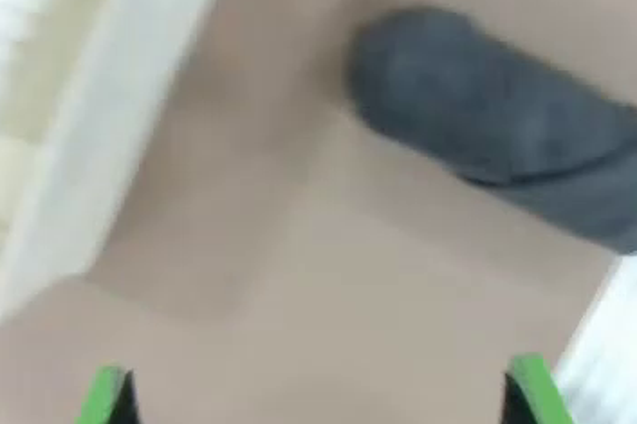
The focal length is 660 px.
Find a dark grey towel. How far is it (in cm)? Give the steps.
Location: (522, 130)
Opposite edges: (486, 188), (549, 68)
Span in pixels = √((549 - 486)² + (188 - 68)²) = 136 px
Actual span ≈ 7.1 cm
Distance from the camera = focal length · actual span / span in pixels = 660 · 7.1 / 136 = 34.5 cm
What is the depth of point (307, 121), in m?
0.383
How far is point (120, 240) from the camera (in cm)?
39.0
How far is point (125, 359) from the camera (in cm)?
40.1
